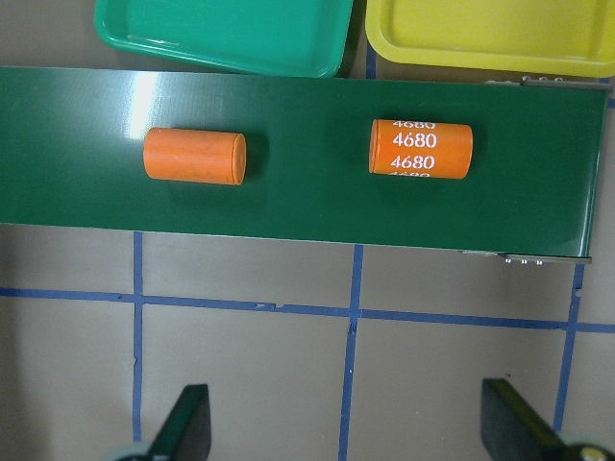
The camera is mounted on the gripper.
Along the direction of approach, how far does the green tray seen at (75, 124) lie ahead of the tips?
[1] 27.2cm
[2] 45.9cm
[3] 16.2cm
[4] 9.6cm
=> 1
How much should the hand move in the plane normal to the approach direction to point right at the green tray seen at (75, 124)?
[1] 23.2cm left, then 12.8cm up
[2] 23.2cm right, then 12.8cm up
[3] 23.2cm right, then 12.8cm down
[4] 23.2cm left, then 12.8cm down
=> 1
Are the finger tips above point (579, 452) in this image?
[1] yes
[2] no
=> 1
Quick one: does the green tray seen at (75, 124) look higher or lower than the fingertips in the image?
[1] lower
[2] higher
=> 2
